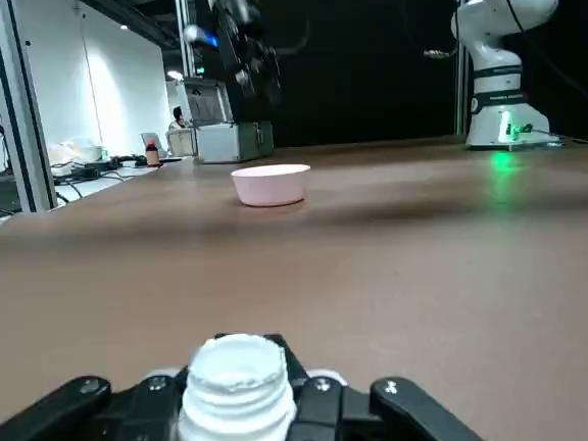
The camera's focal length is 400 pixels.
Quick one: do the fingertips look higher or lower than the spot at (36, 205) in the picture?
lower

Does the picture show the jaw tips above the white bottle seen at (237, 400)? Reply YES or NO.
YES

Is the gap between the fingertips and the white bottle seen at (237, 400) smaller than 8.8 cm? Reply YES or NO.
YES

